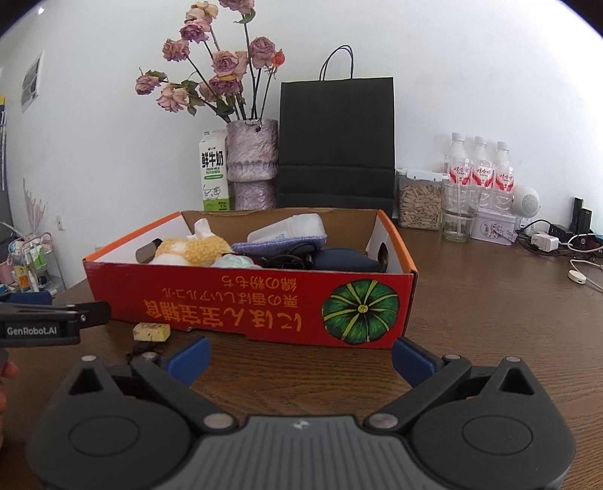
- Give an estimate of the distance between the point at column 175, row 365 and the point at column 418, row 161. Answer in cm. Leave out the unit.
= 67.6
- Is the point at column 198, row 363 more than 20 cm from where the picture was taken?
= nope
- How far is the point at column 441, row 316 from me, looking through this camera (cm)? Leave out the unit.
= 26.3
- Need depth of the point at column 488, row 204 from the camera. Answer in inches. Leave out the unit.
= 21.2
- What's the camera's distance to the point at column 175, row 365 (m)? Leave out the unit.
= 0.094
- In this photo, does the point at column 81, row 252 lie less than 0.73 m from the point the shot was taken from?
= nope
